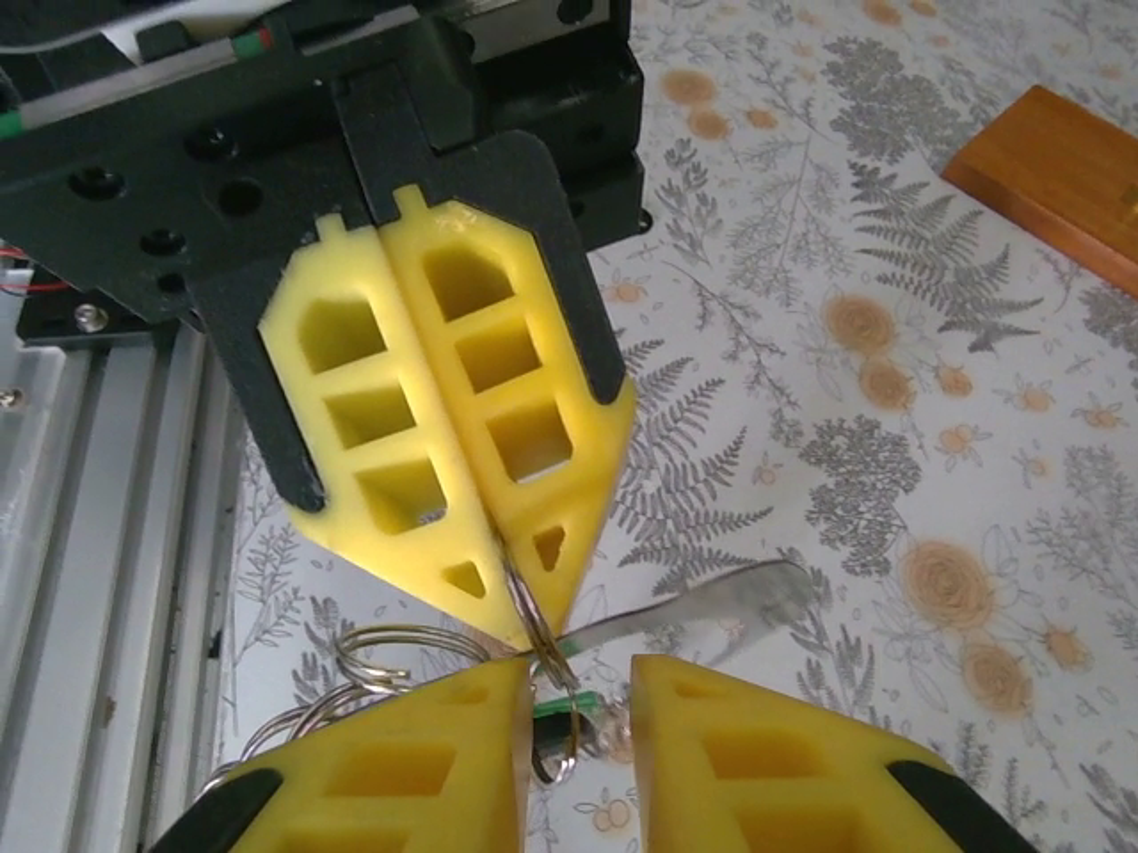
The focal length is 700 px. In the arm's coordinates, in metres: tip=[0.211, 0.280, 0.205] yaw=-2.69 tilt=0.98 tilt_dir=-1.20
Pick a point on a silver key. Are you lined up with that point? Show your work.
Silver key: at (713, 606)
Where the gripper would land, going straight down: (524, 786)
Offset right in the picture ~ 0.077 m
Offset up in the picture ~ 0.066 m
Picture right, in the arm's axes = (cos(yaw), sin(yaw)) = (cos(-2.69), sin(-2.69)) = (-0.900, -0.436)
Picture up, in the arm's axes = (-sin(yaw), cos(yaw)) = (0.436, -0.900)
Move = offset right * picture right + offset up * picture up = 0.077 * (-0.900, -0.436) + 0.066 * (0.436, -0.900) = (-0.041, -0.093) m
Target = tip + move = (0.211, 0.280) + (-0.041, -0.093) = (0.170, 0.187) m
Distance to move = sqrt((-0.041)**2 + (-0.093)**2) = 0.102 m
Lined up (within 0.02 m)? 0.102 >= 0.02, so no
